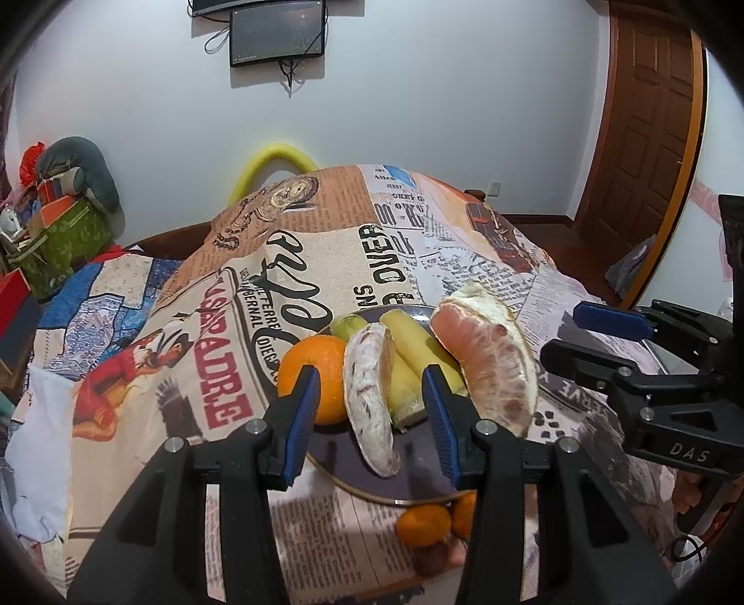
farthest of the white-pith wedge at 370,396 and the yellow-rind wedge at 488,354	The yellow-rind wedge
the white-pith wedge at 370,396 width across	1.0 inches
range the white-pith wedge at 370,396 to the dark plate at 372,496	2.6 inches
